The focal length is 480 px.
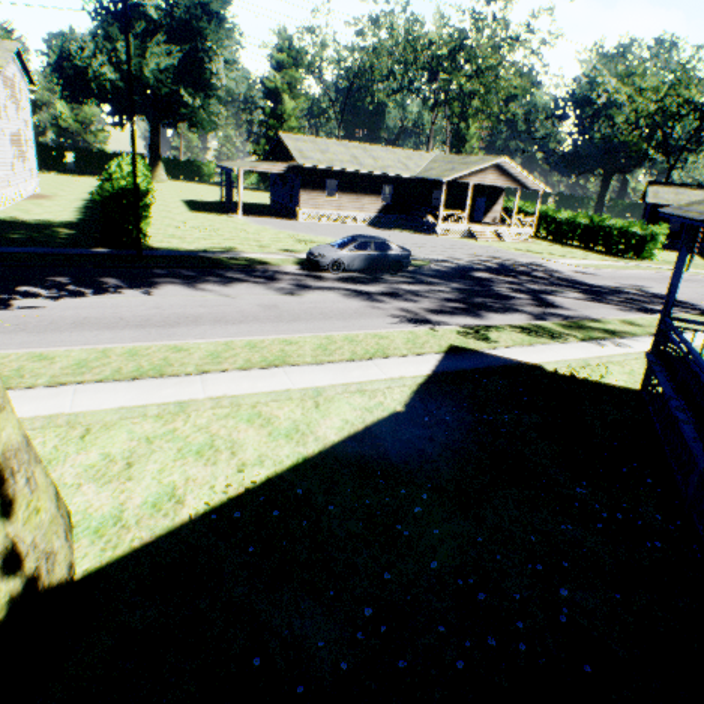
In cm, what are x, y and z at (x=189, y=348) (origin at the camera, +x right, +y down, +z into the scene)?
(-386, -9, 1200)

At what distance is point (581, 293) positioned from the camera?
2247cm

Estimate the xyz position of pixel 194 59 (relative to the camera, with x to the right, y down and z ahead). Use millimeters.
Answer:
(-18249, -34226, 56121)

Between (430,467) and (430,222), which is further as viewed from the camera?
(430,222)

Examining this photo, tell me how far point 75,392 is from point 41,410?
75 cm

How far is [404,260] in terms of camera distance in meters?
22.7

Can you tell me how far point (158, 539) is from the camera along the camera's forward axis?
21.0 ft

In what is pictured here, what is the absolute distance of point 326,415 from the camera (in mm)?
9631

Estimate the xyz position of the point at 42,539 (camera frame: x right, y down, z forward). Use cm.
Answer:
(-299, 182, 509)

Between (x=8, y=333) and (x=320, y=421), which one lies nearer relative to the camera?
(x=320, y=421)

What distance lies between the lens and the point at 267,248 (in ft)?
86.3

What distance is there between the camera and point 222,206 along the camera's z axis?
4431 centimetres

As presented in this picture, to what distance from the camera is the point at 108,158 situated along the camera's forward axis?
69.4m

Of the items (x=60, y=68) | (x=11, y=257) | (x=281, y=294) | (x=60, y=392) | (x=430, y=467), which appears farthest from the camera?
(x=60, y=68)

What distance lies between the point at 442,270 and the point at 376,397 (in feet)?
51.2

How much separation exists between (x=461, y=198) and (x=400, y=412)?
3798 cm

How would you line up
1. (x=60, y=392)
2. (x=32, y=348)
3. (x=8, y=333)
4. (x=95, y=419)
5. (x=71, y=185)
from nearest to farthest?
(x=95, y=419), (x=60, y=392), (x=32, y=348), (x=8, y=333), (x=71, y=185)

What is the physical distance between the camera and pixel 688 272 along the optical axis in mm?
31876

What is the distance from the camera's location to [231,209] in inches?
1596

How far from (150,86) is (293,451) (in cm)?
6520

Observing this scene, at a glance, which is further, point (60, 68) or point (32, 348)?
point (60, 68)

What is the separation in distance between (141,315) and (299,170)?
2654cm

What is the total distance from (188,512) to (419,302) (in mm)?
13048
